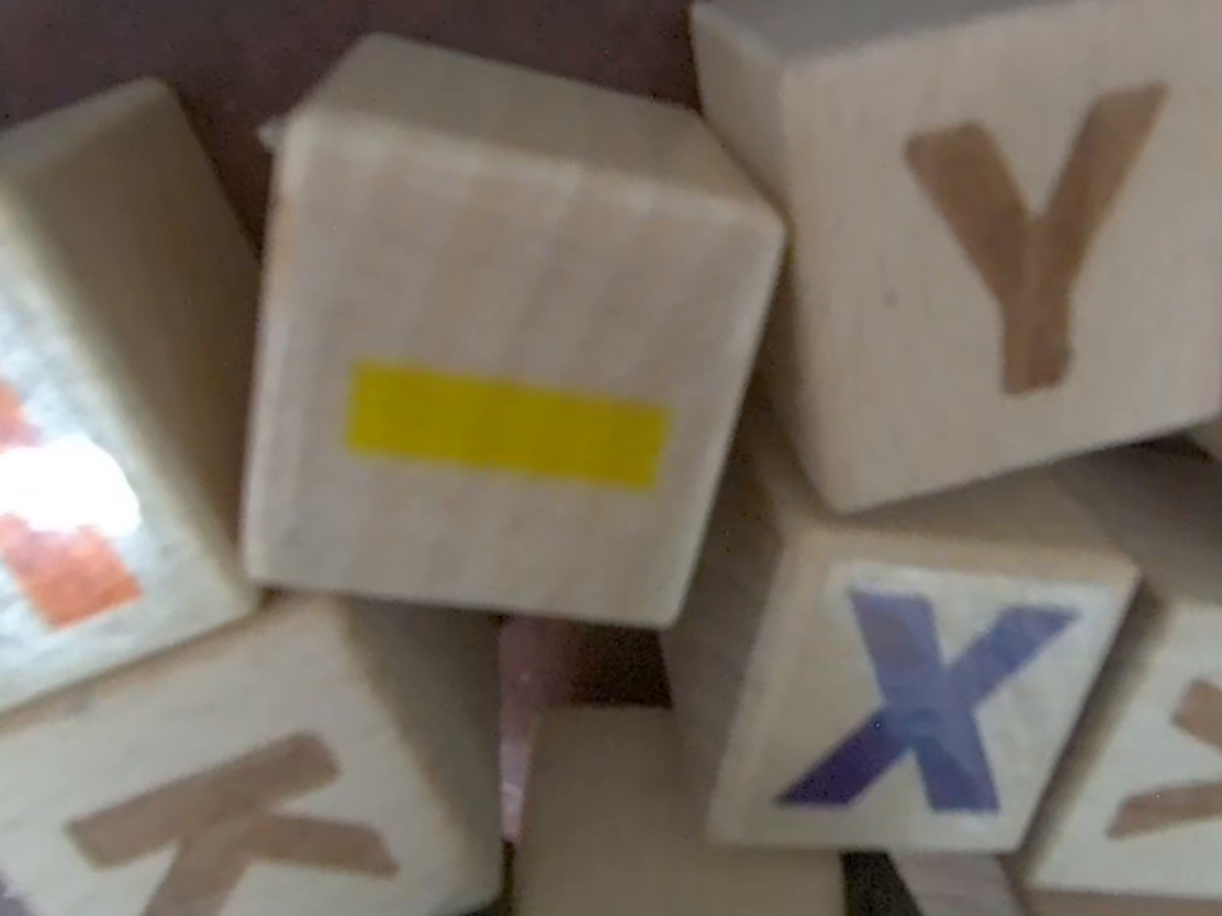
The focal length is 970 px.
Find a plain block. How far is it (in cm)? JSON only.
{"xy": [527, 239], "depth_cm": 5.8}
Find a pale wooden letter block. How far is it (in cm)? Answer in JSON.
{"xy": [977, 108], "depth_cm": 5.9}
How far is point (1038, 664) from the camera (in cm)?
7.8
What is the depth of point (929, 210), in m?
0.06
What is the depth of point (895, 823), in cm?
8.2
